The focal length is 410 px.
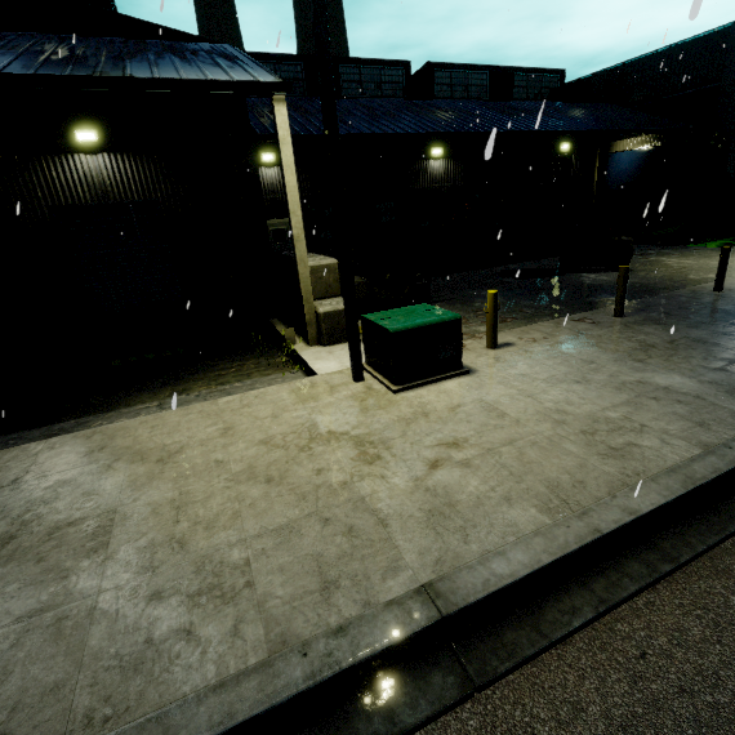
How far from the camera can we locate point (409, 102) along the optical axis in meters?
20.4

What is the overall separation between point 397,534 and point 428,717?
1416mm

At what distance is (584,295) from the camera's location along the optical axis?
12383mm

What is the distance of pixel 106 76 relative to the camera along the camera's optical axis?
728 cm

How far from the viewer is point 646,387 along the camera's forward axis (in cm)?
621

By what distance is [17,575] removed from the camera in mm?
3985

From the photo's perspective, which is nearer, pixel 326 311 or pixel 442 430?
pixel 442 430

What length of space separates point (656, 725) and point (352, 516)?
268 centimetres

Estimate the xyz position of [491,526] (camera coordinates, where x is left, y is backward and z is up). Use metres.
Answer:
(-1.19, -3.92, -1.51)

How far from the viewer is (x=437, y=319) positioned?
6.92 m

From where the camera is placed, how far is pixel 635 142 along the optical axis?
2522 cm

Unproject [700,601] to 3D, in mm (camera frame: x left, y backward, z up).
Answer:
(-2707, -3289, -1895)

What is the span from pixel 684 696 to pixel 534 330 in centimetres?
741

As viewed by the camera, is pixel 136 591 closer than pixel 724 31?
Yes

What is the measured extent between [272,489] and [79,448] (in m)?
3.40

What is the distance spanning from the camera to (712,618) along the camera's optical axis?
3.16 metres

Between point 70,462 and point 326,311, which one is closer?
point 70,462

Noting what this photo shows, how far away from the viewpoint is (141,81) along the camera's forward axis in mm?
7486

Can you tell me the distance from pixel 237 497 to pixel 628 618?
3.86 metres

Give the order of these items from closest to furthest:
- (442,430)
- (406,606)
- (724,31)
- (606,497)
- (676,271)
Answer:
(406,606) → (606,497) → (442,430) → (676,271) → (724,31)

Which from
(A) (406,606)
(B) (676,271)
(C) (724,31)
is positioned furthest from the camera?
(C) (724,31)

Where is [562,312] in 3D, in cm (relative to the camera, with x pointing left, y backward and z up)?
(-528, -1091, 148)

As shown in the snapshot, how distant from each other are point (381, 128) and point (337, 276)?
8.57 meters
